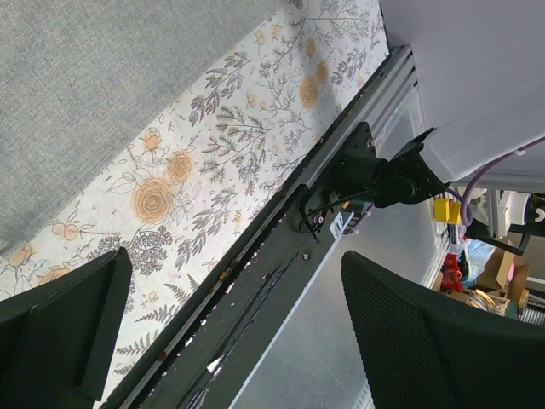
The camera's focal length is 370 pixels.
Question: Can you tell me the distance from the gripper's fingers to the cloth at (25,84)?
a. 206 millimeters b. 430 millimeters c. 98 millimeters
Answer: a

